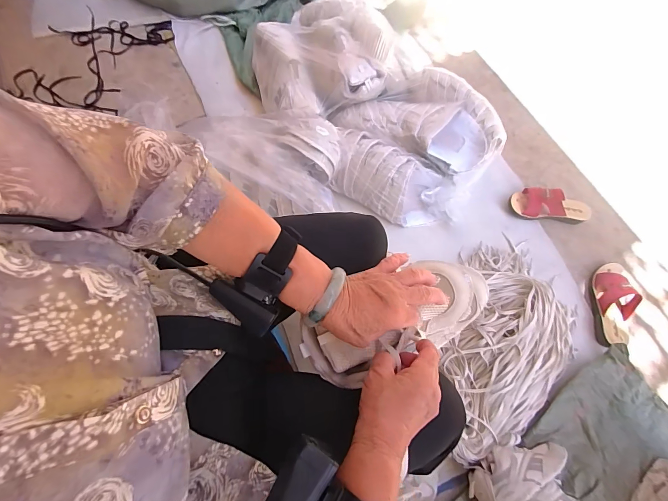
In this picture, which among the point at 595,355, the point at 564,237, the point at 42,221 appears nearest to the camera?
the point at 42,221

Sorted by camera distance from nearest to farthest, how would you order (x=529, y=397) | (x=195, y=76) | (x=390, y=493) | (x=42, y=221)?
1. (x=42, y=221)
2. (x=390, y=493)
3. (x=529, y=397)
4. (x=195, y=76)

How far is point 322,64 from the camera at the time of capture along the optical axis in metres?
0.831

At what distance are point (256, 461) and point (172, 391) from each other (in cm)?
13.7

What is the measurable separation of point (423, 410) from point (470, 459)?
523mm

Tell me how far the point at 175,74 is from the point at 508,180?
3.780 ft

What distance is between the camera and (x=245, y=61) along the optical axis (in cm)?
103.3

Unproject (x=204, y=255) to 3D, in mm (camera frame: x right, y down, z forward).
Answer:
(-115, 5, 283)

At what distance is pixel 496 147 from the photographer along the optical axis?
2.779 feet

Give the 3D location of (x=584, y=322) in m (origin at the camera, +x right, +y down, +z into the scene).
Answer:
(0.661, 0.189, 0.846)

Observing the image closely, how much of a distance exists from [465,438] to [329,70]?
92.3 cm

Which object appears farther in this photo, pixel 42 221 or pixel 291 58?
pixel 291 58

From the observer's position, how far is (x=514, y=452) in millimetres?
668

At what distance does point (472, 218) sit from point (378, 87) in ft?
1.459

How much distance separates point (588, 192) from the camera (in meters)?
0.996

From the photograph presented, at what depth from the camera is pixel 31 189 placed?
7.08 inches

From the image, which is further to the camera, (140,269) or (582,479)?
(582,479)

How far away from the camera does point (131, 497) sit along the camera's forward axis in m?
0.175

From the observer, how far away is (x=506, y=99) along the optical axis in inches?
43.13

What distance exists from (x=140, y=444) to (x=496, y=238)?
36.74 inches

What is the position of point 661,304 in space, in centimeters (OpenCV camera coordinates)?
(92.9, 15.2, 90.8)

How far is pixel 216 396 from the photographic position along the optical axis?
0.294 metres

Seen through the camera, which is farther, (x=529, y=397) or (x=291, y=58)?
(x=291, y=58)
